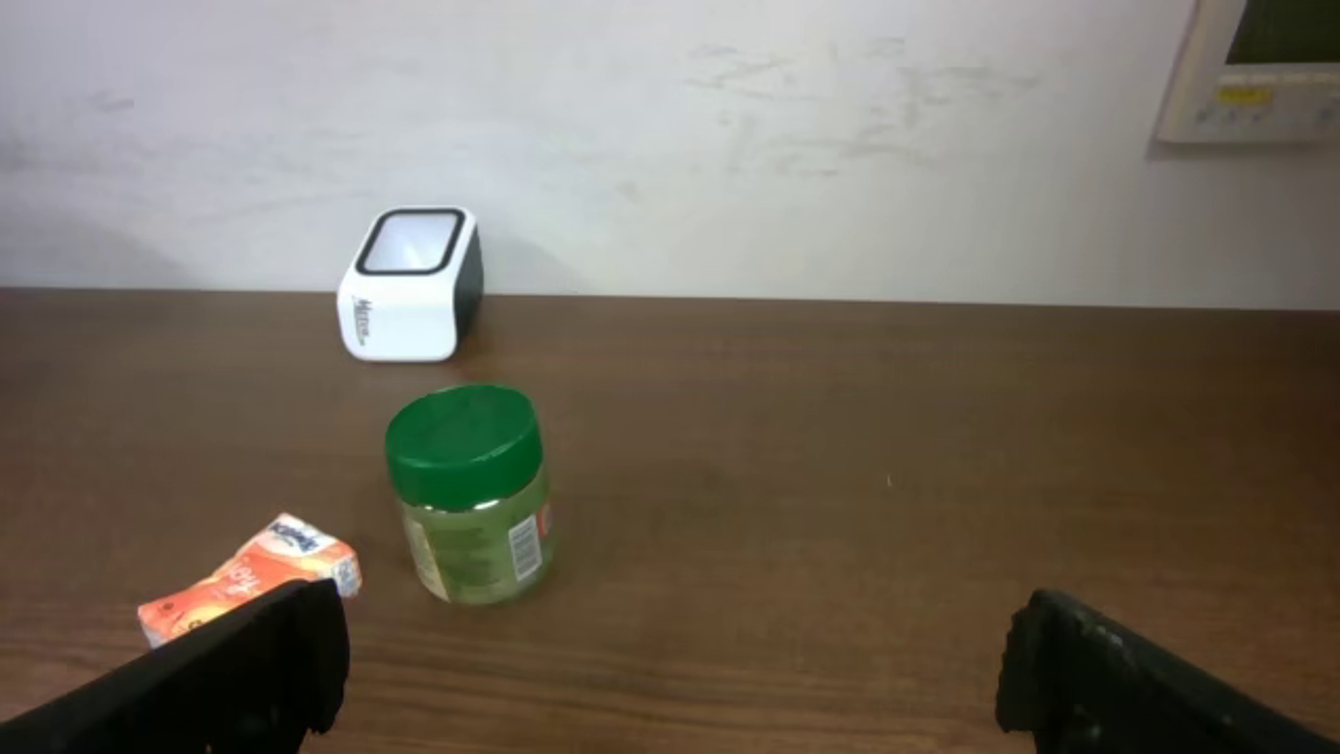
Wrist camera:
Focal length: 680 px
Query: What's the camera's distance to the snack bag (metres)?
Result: 0.305
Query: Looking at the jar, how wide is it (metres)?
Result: 0.062
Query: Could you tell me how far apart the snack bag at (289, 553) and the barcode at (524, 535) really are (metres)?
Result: 0.107
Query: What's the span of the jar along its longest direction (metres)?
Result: 0.100
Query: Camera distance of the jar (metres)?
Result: 0.290
